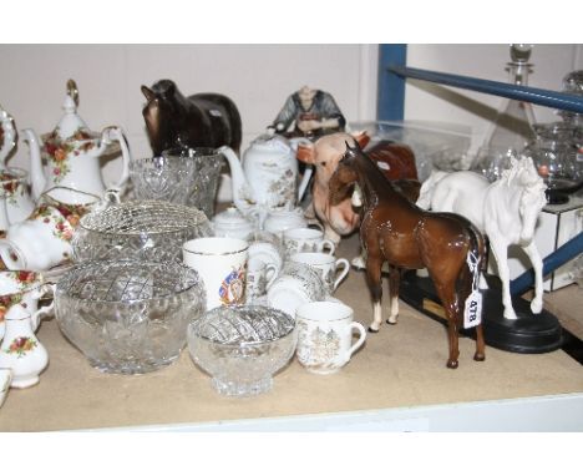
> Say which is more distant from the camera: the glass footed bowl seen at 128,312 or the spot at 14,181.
Farther: the spot at 14,181
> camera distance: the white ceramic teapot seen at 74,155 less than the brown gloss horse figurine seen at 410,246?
No.
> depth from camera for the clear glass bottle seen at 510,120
Looks like 1.69 m.
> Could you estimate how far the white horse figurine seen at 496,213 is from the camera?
1.26 m, roughly.
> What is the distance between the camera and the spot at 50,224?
Approximately 1.36 m.
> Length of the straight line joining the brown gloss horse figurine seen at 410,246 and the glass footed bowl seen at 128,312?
~0.30 m
